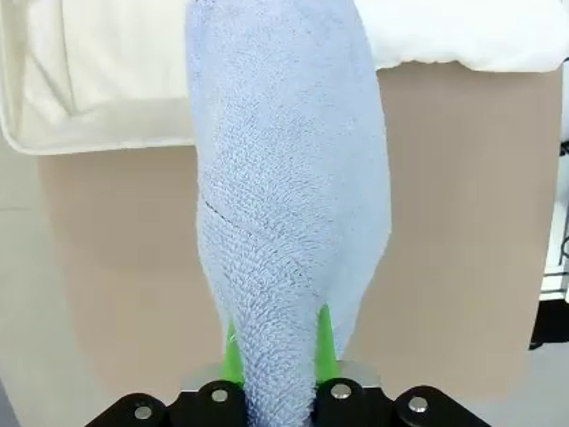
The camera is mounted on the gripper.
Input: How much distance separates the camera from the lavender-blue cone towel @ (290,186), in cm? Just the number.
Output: 13.8
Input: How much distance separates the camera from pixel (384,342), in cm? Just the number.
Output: 57.5
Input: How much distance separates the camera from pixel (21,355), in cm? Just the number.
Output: 174.9
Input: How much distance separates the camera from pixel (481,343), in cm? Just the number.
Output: 56.8
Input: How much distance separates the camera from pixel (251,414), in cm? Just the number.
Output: 11.7
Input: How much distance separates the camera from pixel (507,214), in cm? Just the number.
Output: 51.1
